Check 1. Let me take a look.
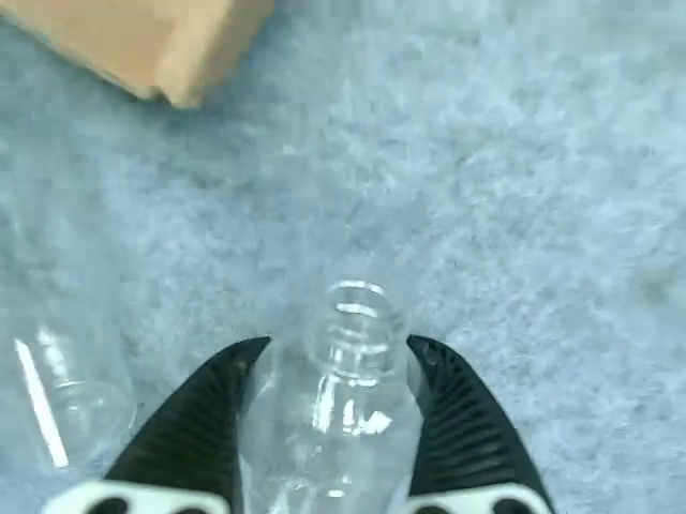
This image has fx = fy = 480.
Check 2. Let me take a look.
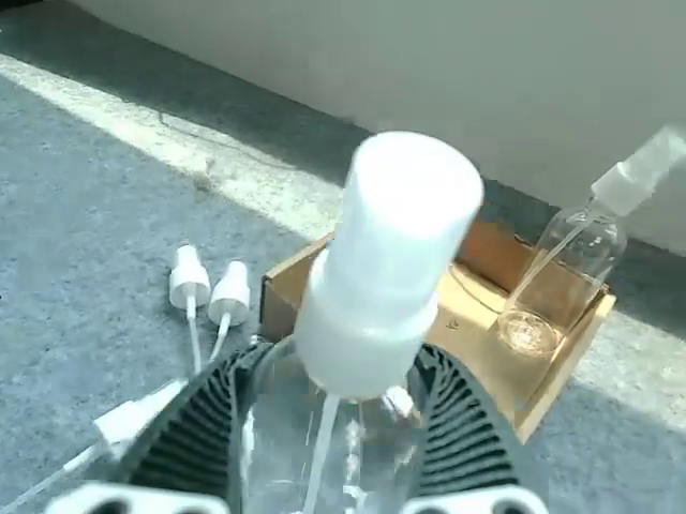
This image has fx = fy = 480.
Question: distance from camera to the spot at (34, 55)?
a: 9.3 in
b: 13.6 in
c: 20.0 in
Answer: c

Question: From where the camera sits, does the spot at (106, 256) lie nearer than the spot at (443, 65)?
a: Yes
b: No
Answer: a

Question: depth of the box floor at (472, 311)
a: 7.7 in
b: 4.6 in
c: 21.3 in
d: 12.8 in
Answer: d

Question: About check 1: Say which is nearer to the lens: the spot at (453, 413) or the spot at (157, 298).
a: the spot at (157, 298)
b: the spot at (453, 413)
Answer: b

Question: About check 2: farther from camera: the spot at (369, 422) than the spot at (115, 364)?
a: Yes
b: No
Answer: b

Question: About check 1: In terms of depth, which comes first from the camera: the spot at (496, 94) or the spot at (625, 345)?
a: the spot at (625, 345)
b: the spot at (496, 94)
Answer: b

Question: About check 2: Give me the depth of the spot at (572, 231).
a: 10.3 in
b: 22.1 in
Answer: a

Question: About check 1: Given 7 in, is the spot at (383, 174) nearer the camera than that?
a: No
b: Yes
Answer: b

